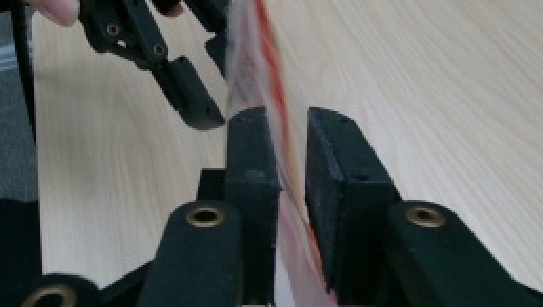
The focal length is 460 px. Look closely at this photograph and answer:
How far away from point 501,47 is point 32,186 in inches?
39.53

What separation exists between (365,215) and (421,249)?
1.5 centimetres

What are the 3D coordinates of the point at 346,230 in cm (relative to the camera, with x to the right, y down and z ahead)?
(1.3, 1.3, 8.1)

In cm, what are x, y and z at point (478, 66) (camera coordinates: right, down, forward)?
(17.7, -7.5, 39.4)

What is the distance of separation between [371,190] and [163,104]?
316 millimetres

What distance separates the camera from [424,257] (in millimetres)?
65

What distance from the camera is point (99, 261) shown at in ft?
0.988

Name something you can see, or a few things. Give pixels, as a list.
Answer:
- pouch (255, 93)

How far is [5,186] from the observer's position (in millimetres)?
1039

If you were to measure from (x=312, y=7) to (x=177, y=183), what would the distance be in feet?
0.729

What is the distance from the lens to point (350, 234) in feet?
0.267

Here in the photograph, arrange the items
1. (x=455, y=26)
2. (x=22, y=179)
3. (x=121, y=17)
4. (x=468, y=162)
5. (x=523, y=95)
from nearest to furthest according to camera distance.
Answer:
(x=121, y=17), (x=468, y=162), (x=523, y=95), (x=455, y=26), (x=22, y=179)

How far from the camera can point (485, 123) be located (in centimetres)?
36.1

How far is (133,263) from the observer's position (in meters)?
0.301

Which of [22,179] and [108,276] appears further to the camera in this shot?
[22,179]

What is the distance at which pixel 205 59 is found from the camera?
1.301 ft

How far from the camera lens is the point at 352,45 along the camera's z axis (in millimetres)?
408

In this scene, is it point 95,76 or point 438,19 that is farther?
point 438,19
